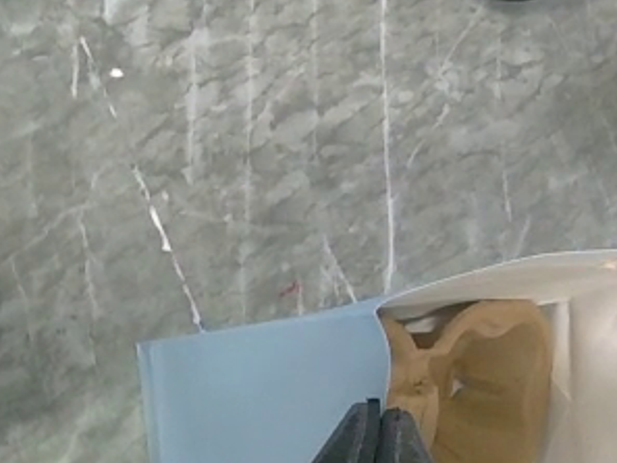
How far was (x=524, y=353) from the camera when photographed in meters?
0.396

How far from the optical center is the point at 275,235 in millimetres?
421

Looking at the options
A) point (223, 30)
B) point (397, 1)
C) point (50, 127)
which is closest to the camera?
point (50, 127)

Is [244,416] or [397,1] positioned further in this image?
[397,1]

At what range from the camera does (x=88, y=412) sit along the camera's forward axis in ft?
1.243

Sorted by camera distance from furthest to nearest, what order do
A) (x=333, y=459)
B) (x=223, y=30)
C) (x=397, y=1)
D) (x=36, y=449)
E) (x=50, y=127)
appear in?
1. (x=397, y=1)
2. (x=223, y=30)
3. (x=50, y=127)
4. (x=36, y=449)
5. (x=333, y=459)

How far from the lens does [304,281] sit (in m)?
0.423

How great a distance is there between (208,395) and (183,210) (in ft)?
0.296

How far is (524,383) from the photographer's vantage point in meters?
0.401

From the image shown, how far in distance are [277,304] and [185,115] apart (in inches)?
4.03

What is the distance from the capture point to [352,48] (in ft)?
1.486

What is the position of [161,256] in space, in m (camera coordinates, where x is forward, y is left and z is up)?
(0.401, 0.069, -0.013)

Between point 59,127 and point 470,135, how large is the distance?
21.9 cm

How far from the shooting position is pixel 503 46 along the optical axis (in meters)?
0.487

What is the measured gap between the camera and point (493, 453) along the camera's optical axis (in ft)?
1.316

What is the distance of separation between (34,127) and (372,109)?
0.170 meters

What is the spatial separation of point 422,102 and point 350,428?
35.5cm

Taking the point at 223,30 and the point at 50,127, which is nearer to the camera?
the point at 50,127

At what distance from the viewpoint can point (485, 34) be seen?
484mm

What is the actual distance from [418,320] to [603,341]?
0.095 m

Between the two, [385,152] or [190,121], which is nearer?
[190,121]

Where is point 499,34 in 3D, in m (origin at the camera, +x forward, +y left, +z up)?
(0.487, -0.114, 0.116)

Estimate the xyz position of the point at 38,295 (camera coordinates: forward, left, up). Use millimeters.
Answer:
(381, 120, -30)
